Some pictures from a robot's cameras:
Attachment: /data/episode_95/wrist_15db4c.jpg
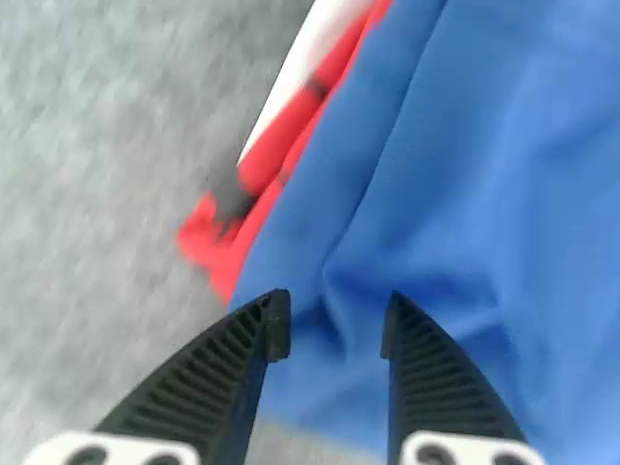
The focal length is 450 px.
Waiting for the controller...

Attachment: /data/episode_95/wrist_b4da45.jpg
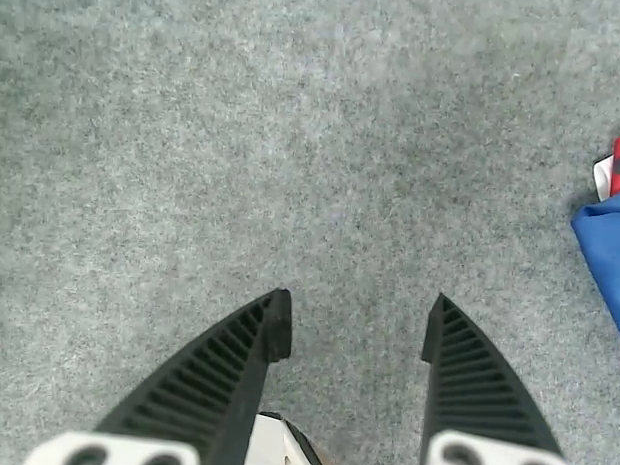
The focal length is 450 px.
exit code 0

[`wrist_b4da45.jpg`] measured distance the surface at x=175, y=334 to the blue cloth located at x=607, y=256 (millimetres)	226
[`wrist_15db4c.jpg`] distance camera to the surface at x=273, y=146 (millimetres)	160
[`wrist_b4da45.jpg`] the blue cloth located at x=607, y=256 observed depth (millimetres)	224
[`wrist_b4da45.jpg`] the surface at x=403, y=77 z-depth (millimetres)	237
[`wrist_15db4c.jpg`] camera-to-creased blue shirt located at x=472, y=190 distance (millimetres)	124
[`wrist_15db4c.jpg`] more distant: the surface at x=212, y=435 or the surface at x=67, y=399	surface at x=67, y=399
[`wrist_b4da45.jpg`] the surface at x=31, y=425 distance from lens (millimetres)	242
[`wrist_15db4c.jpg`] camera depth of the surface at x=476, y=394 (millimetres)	90
